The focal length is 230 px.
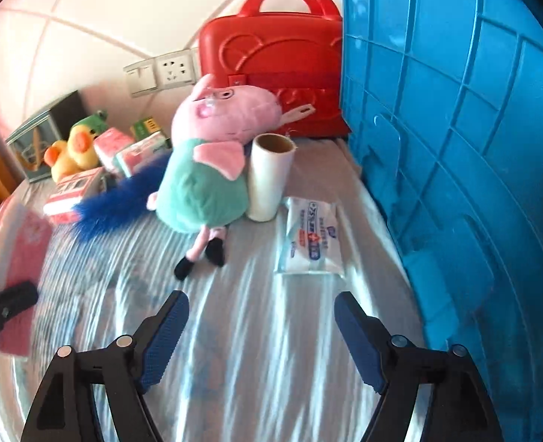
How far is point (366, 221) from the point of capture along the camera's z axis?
0.890ft

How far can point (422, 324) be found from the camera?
0.622ft

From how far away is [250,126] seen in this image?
253mm

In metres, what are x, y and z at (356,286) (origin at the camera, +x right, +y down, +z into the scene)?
(0.089, 0.068, 0.223)

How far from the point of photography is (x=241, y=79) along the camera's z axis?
12.44 inches

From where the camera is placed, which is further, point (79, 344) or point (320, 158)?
point (320, 158)

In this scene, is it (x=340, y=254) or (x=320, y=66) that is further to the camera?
(x=320, y=66)

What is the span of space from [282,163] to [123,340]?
0.727ft

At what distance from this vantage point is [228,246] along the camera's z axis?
0.860 ft

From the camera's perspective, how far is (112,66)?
0.355 meters

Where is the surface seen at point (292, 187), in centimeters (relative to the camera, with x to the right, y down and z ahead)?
(3.0, -4.6, 31.9)

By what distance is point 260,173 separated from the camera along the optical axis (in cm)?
25.2

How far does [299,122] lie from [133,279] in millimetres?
364

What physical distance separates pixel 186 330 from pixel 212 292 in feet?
0.158

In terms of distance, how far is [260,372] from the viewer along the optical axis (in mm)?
174

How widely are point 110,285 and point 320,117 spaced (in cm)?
42.1

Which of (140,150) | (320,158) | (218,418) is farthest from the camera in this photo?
(320,158)

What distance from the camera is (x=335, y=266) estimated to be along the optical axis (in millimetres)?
241

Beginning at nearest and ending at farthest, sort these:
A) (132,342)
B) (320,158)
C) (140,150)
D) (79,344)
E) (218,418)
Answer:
(132,342) < (218,418) < (79,344) < (140,150) < (320,158)

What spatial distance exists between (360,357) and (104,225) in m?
0.360

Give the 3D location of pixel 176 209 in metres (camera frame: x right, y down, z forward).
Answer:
(-0.110, -0.014, 0.252)

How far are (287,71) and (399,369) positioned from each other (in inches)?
15.20

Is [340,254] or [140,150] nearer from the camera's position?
[340,254]
